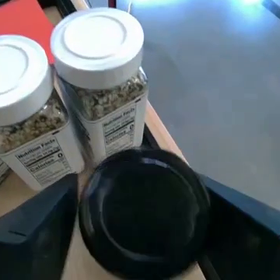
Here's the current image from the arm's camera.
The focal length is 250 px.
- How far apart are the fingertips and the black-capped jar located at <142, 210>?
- ~0.030m
